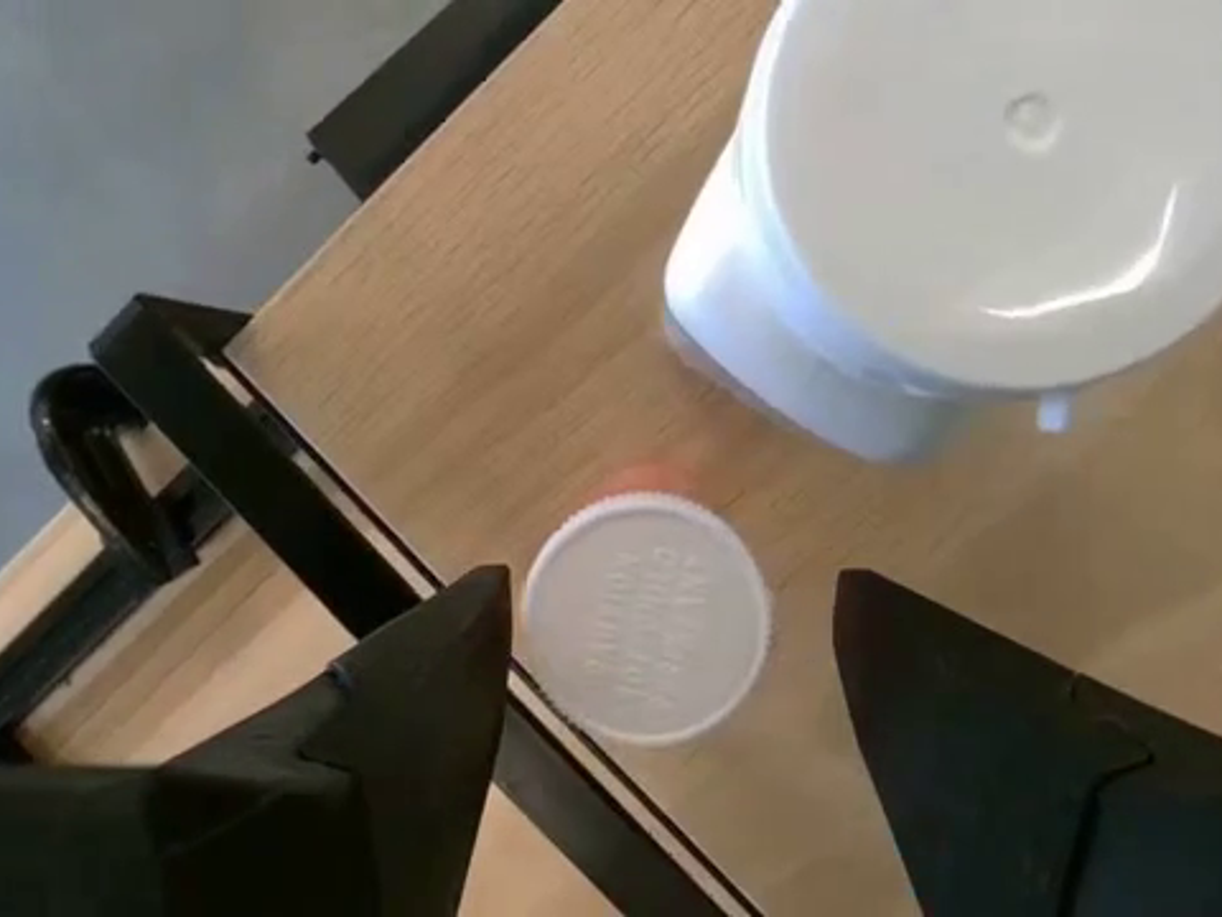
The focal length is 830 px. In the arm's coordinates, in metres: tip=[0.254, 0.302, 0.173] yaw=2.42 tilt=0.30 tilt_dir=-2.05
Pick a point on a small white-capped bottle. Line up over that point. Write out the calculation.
Small white-capped bottle: at (647, 620)
Where the gripper would land: (690, 608)
Error right in the image ≈ -0.005 m
Error up in the image ≈ 0.002 m
Image right, in the arm's axes = (cos(yaw), sin(yaw)) = (cos(2.42), sin(2.42)) = (-0.751, 0.661)
Image up, in the arm's axes = (-sin(yaw), cos(yaw)) = (-0.661, -0.751)
Move = error right × image right + error up × image up = -0.005 × (-0.751, 0.661) + 0.002 × (-0.661, -0.751) = (0.002, -0.005) m
Target = tip + move = (0.254, 0.302) + (0.002, -0.005) = (0.256, 0.297) m
Length of the move = √(0.002² + (-0.005)²) = 0.005 m
Lined up before the move (within 0.02 m)? 0.005 < 0.02, so yes
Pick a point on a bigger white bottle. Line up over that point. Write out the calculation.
Bigger white bottle: at (991, 217)
Where the gripper would land: (690, 608)
Error right in the image ≈ 0.020 m
Error up in the image ≈ 0.041 m
Image right, in the arm's axes = (cos(yaw), sin(yaw)) = (cos(2.42), sin(2.42)) = (-0.751, 0.661)
Image up, in the arm's axes = (-sin(yaw), cos(yaw)) = (-0.661, -0.751)
Move = error right × image right + error up × image up = 0.020 × (-0.751, 0.661) + 0.041 × (-0.661, -0.751) = (-0.042, -0.018) m
Target = tip + move = (0.254, 0.302) + (-0.042, -0.018) = (0.212, 0.284) m
Length of the move = √((-0.042)² + (-0.018)²) = 0.046 m
Lined up before the move (within 0.02 m)? 0.046 ≥ 0.02, so no
